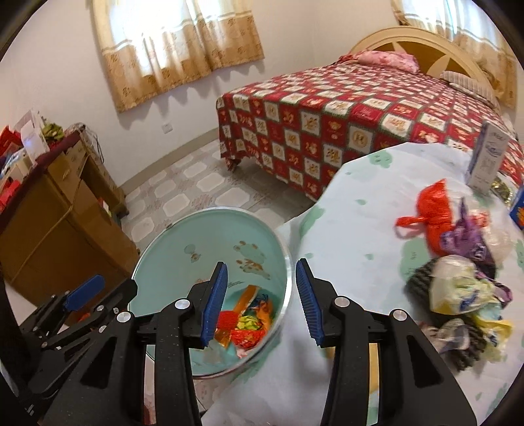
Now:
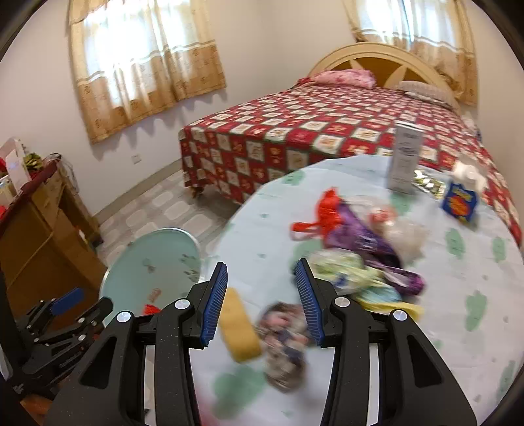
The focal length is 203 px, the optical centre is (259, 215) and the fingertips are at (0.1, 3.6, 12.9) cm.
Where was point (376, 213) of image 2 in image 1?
[477, 215]
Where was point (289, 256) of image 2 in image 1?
[399, 258]
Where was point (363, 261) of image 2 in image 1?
[474, 272]
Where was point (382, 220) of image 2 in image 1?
[482, 224]
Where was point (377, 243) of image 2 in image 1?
[486, 252]
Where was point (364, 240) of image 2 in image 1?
[478, 248]
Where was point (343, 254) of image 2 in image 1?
[466, 264]
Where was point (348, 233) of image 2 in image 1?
[469, 239]
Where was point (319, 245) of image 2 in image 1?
[425, 246]
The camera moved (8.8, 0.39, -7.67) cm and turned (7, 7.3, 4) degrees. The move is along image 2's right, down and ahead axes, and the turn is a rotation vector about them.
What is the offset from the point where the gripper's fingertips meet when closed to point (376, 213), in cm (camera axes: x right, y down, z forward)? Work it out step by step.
Match in image 1: (477, 215)
Lens distortion: too large to triangulate
Depth ≈ 24.3 cm
Right of the camera ≈ 16.0 cm
Down from the camera ≈ -0.3 cm
Offset = (right, down, depth) − fingertips = (16.0, -0.3, 24.3) − (0.1, 3.6, 12.9) = (15.9, -3.9, 11.4) cm
Between the fingers? no
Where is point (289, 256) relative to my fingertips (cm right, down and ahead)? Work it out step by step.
Match in image 1: (399, 258)
Lens distortion: too large to triangulate
Depth ≈ 26.1 cm
Right of the camera ≈ 4.0 cm
Down from the camera ≈ 5.4 cm
Offset = (right, down, depth) − fingertips = (4.0, 5.4, 26.1) − (0.1, 3.6, 12.9) = (3.9, 1.8, 13.2) cm
Between the fingers? no
